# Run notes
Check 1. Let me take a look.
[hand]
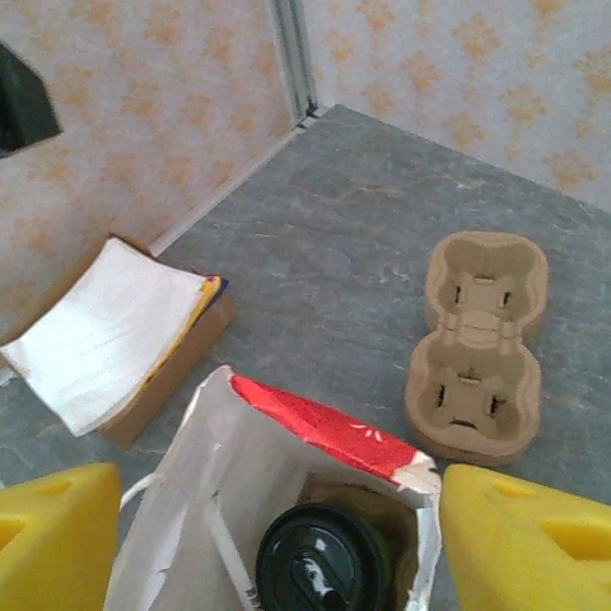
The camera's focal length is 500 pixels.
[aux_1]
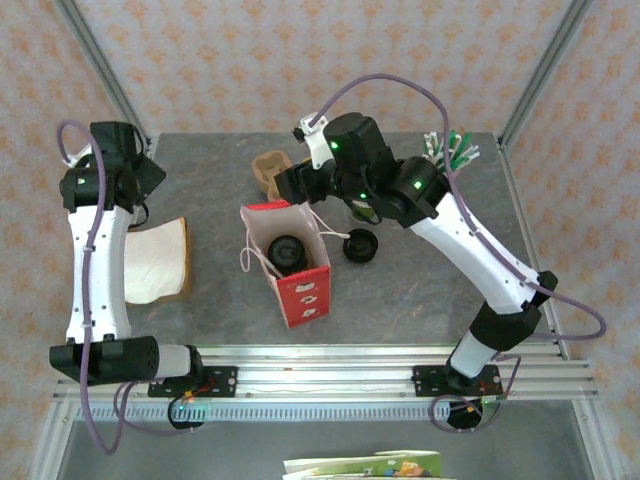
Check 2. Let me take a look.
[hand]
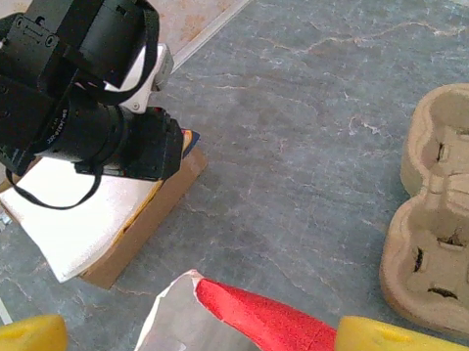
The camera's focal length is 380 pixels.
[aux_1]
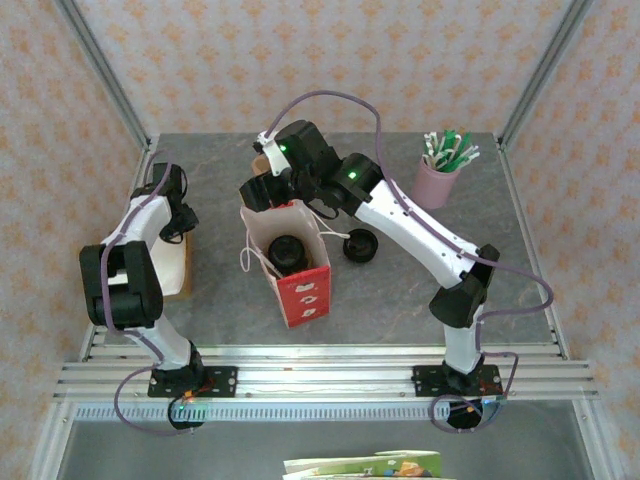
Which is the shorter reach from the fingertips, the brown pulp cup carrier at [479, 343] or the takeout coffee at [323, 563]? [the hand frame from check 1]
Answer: the takeout coffee
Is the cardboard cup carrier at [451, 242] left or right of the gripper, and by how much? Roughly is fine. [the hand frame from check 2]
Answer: 222 millimeters right
